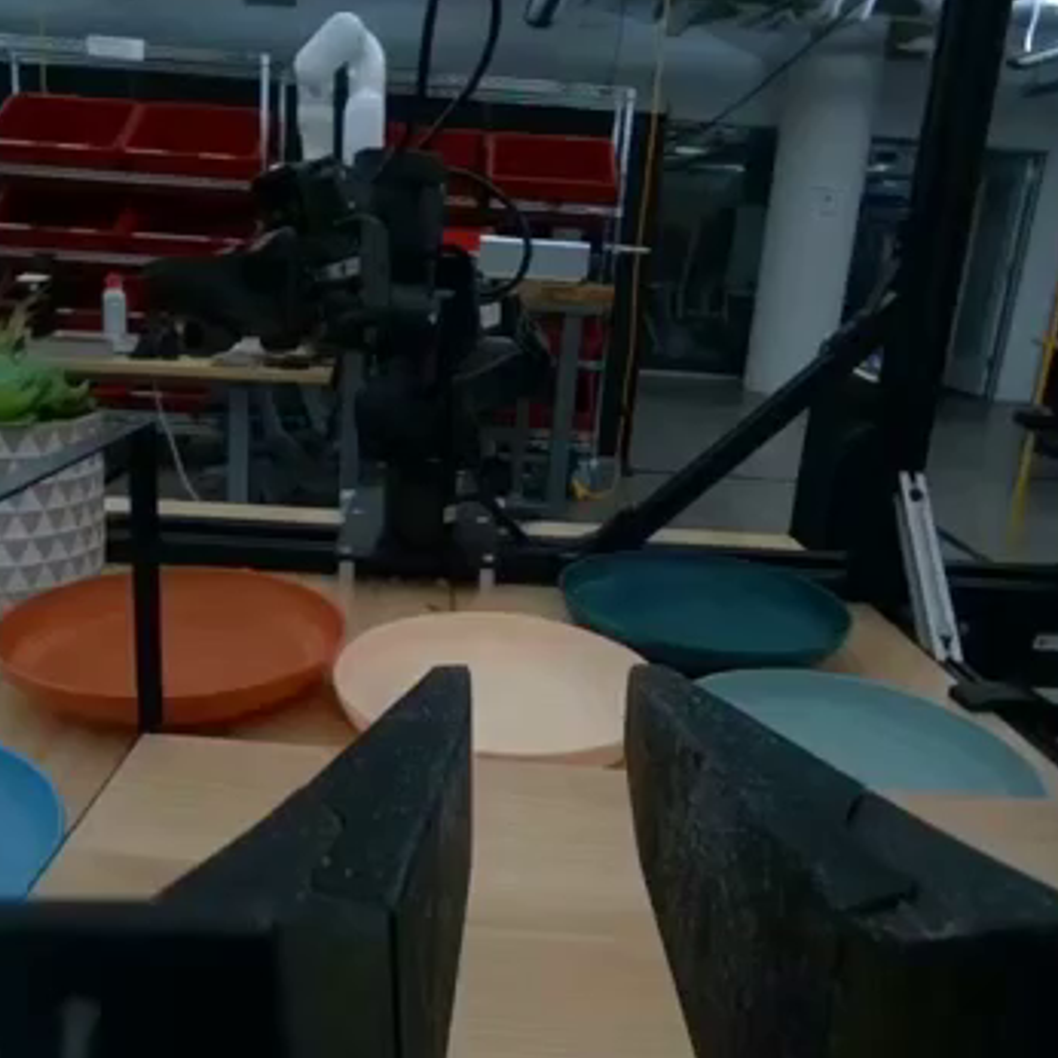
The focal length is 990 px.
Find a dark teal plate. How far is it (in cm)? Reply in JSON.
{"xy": [707, 613], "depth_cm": 73.0}
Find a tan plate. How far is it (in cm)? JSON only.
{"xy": [545, 671], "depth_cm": 61.4}
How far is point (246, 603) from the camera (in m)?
0.67
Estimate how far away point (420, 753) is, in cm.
8.2
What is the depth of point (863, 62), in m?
4.26
